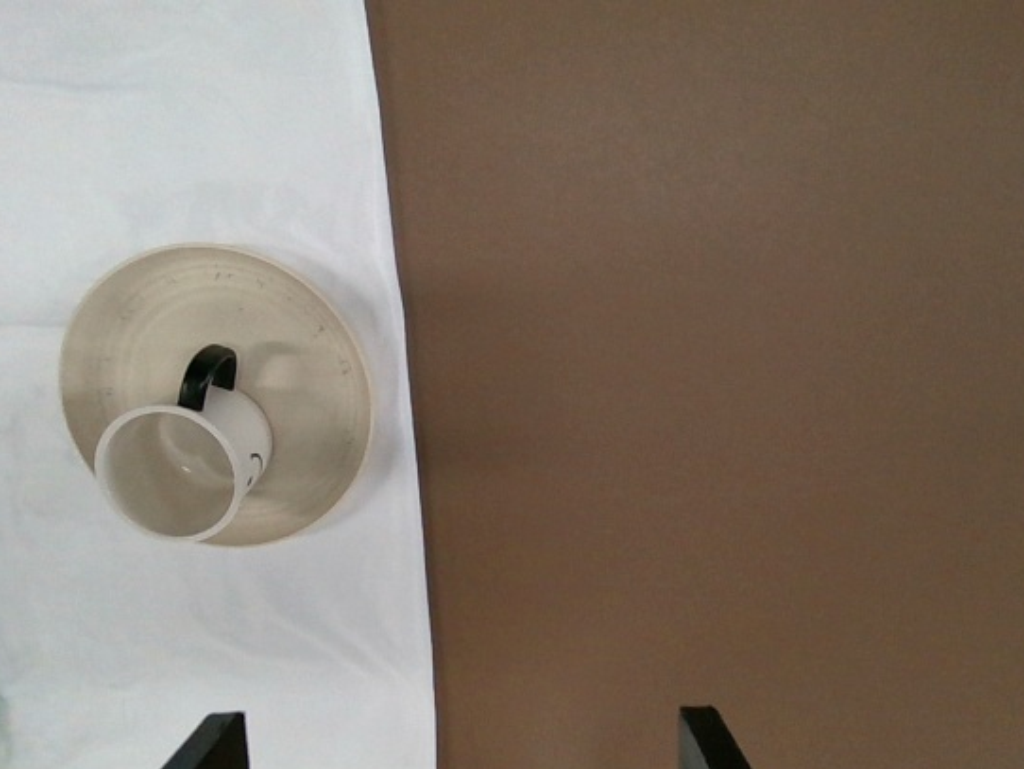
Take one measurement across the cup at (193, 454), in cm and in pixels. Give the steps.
Actual span ≈ 11.9 cm
Opposite edges: (121, 513), (256, 404)
Apparent span = √((256 − 121)² + (513 − 404)²) = 174 px
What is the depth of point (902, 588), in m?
0.61
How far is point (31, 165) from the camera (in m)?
0.51
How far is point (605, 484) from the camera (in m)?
0.58
